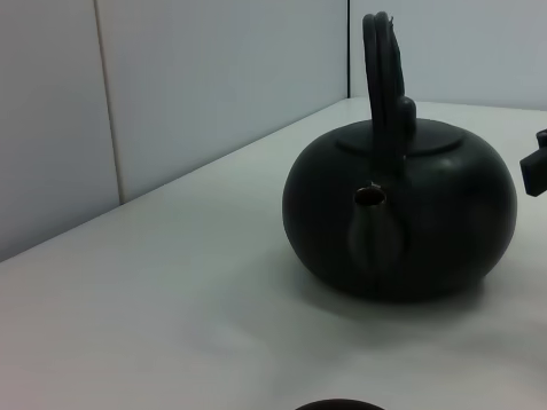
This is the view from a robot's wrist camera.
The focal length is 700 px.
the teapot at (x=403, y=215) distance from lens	348 millimetres
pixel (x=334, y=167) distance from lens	374 millimetres
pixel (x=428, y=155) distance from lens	358 millimetres
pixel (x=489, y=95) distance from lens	777 millimetres
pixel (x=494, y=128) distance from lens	700 millimetres
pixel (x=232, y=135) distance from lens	674 millimetres
